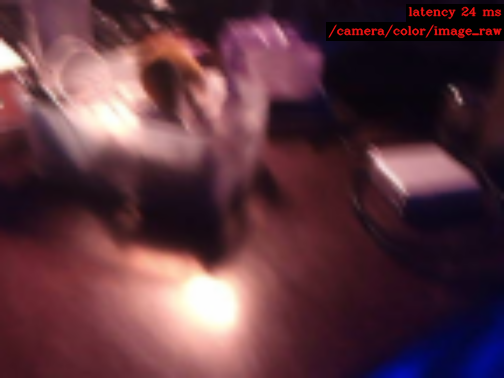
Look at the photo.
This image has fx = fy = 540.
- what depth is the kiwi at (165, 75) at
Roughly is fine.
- around 52 centimetres
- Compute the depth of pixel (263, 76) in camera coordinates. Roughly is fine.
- around 67 centimetres
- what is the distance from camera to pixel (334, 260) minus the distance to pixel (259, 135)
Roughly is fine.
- around -8 centimetres
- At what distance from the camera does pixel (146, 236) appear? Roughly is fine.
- around 47 centimetres
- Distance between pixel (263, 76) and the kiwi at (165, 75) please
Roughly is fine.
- around 18 centimetres
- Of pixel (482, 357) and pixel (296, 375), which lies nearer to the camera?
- pixel (296, 375)
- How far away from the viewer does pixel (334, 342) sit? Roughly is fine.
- around 37 centimetres
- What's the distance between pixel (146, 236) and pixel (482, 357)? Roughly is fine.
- around 30 centimetres
